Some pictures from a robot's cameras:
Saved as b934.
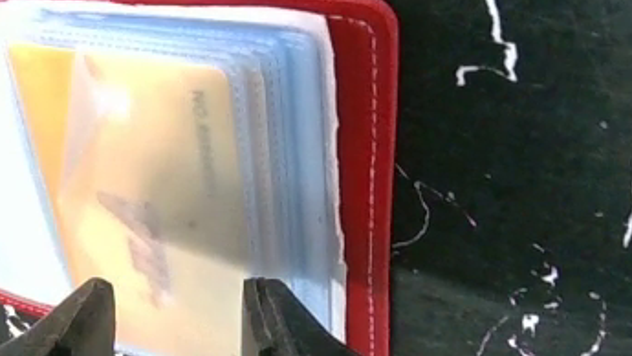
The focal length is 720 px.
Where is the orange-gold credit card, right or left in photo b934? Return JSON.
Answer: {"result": "left"}
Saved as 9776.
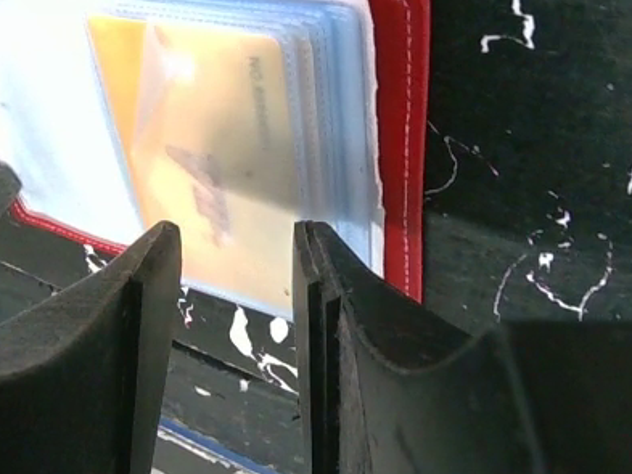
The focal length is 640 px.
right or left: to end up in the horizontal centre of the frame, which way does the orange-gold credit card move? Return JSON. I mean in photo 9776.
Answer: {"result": "right"}
